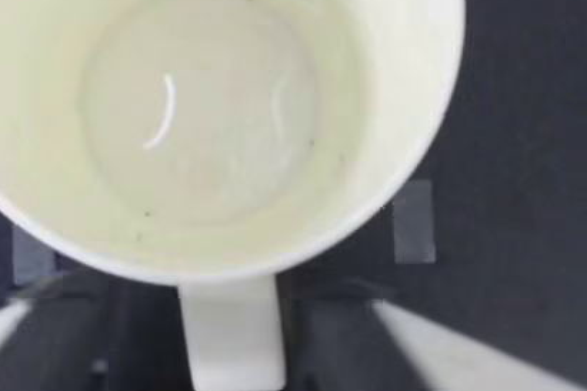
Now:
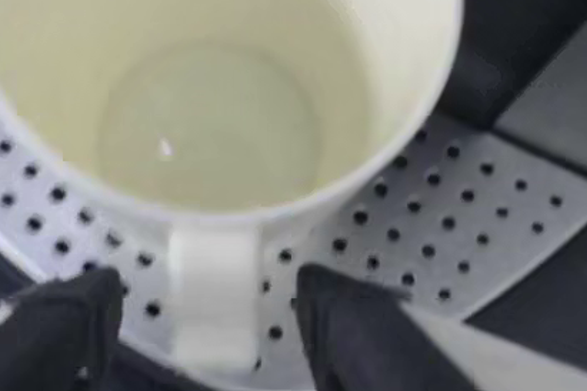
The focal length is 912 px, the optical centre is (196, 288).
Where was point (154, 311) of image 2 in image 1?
out of view
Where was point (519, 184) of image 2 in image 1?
out of view
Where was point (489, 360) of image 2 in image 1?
on the gripper
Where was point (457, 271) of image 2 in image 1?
out of view
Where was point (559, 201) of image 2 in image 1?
out of view
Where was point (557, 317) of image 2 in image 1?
out of view
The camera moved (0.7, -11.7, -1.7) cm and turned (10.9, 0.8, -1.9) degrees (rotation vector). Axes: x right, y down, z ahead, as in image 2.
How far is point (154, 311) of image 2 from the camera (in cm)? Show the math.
Same point in image 1: out of view, so can't triangulate
Depth ≈ 22.3 cm
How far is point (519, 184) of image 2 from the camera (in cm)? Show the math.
Same point in image 1: out of view, so can't triangulate
Depth ≈ 23.2 cm
